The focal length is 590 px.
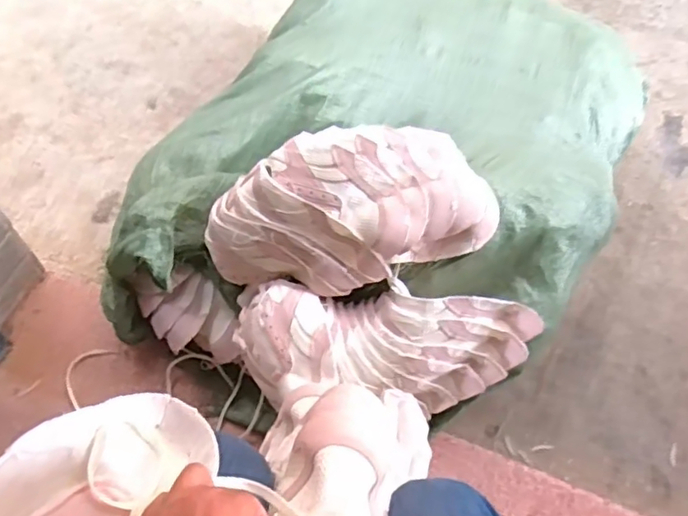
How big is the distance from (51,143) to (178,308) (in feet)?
2.103

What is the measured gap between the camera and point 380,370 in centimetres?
76.0

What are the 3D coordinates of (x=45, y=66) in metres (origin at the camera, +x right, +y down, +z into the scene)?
(-0.724, -0.464, 1.427)

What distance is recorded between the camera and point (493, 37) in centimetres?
99.7

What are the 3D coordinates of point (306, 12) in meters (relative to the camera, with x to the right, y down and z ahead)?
(-0.069, -0.448, 1.075)

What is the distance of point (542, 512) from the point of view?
0.877 metres

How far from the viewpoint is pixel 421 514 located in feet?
1.500

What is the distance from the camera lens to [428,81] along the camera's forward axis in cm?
96.2

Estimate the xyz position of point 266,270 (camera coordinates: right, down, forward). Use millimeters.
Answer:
(-106, 17, 807)

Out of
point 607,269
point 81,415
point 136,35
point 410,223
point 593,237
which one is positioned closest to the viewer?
point 81,415

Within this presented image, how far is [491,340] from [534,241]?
0.544 feet

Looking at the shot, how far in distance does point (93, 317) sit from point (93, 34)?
85.5 centimetres

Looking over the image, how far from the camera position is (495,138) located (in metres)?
0.890

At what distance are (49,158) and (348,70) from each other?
2.284 feet

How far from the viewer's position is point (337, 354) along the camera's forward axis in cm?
74.3

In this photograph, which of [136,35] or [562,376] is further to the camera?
[136,35]

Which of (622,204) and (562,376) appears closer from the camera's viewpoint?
(562,376)

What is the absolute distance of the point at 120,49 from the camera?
1.475m

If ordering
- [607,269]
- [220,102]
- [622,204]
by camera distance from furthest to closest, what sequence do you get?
[622,204]
[607,269]
[220,102]

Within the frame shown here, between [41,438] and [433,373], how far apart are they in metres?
0.490

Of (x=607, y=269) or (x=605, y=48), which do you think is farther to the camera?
(x=607, y=269)

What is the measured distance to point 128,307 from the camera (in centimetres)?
89.4

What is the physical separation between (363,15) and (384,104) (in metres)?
0.206
